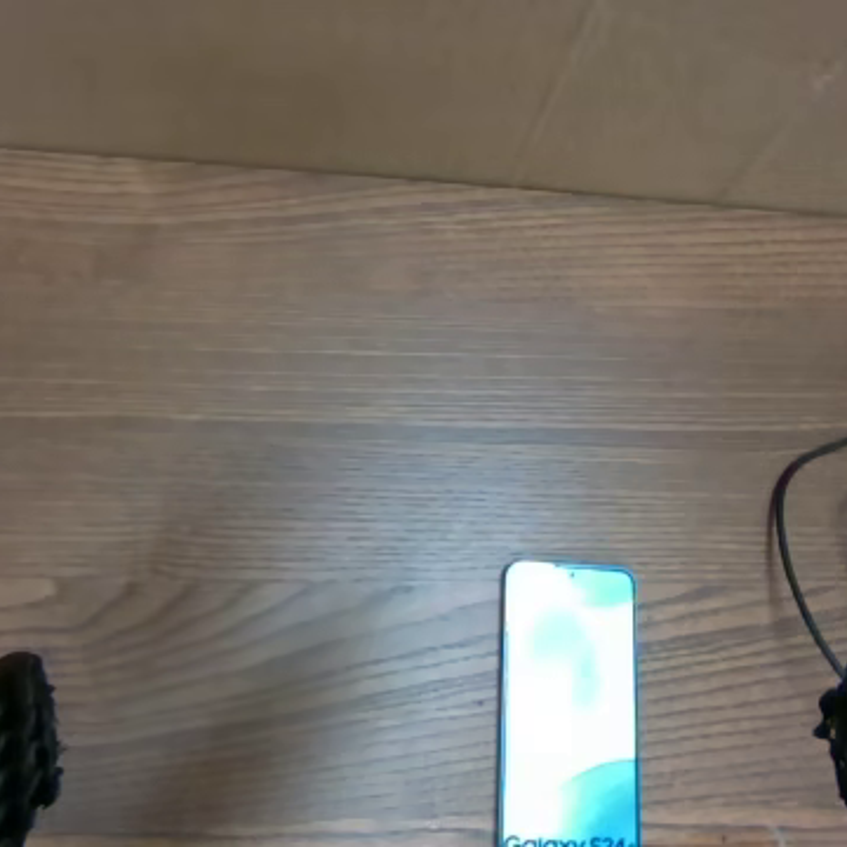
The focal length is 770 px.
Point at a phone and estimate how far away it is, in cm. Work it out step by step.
Position in the image: (570, 768)
Opposite edges: (502, 703), (636, 703)
Apparent size = 636 - 502 = 134 px
Real size ≈ 7.5 cm
Distance from the camera = focal length * real size / apparent size = 770 * 7.5 / 134 = 43.1 cm
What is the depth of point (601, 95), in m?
0.42
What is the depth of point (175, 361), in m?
0.44
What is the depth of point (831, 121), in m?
0.45
